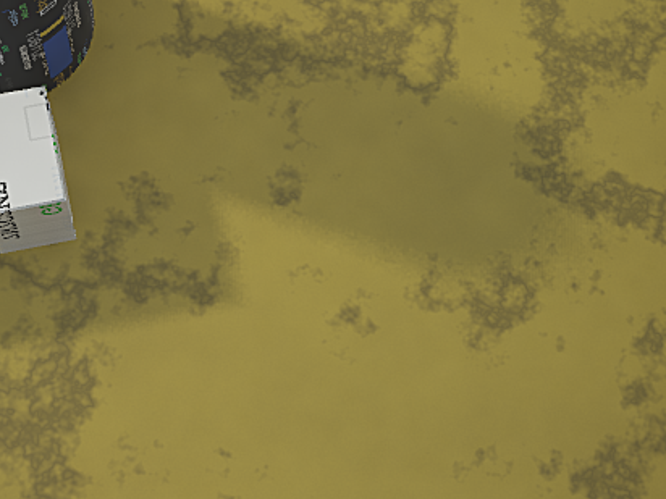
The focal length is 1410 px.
The distance from the camera to the surface at (469, 217) is 55 centimeters.
The surface at (198, 92) sits 56 centimeters from the camera.
Looking through the camera, the surface at (183, 37) is about 57 centimeters away.
Straight-line distance, the surface at (469, 217) to the surface at (143, 338): 14 centimeters.
Along the camera's viewing axis, the surface at (123, 47) is 57 centimeters out.
Relative to the camera, the surface at (143, 338) sits at a depth of 52 centimeters.
The surface at (123, 47) lies at a distance from the surface at (198, 92) of about 4 centimeters.
The straight-line distance between the surface at (183, 37) and the surface at (107, 4) is 3 centimeters.
